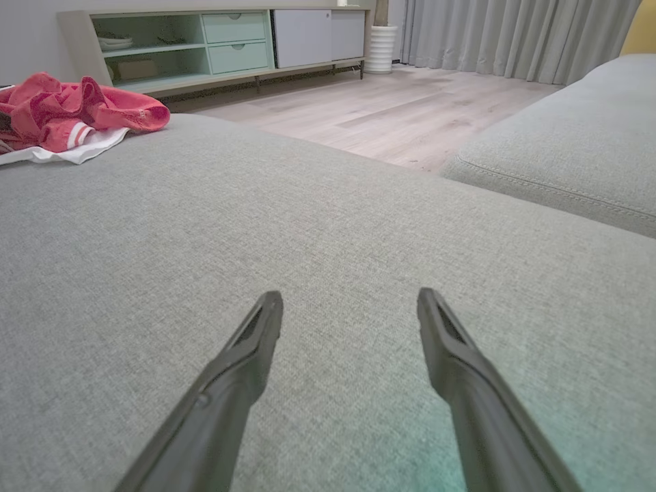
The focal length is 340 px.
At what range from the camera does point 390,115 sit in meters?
1.949

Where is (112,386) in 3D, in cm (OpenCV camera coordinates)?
(-8.2, 5.3, 12.6)

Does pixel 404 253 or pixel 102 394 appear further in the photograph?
pixel 404 253

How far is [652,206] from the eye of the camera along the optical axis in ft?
1.101

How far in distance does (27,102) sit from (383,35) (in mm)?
3150

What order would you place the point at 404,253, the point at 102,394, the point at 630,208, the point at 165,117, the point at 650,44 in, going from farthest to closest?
the point at 650,44
the point at 165,117
the point at 630,208
the point at 404,253
the point at 102,394

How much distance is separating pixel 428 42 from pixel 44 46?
3.105 meters

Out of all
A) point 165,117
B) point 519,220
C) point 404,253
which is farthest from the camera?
point 165,117

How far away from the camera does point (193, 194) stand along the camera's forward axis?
257 mm

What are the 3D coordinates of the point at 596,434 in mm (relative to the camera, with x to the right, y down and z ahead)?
(89, 62, 100)

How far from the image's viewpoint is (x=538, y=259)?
182 mm

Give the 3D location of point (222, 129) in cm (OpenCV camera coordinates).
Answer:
(-12.5, -13.8, 41.9)

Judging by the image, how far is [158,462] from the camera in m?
0.061

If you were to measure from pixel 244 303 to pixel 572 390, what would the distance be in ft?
0.452

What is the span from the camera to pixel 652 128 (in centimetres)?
46.0

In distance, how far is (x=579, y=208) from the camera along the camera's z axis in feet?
1.223

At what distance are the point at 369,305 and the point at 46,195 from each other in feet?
0.896

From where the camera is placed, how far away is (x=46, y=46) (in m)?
1.710

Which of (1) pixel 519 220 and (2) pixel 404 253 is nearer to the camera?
(2) pixel 404 253

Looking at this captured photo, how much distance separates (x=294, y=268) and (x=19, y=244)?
179mm

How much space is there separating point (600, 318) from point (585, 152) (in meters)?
0.367

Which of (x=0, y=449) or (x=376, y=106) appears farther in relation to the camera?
(x=376, y=106)

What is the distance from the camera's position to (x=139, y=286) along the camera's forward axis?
17.2 centimetres
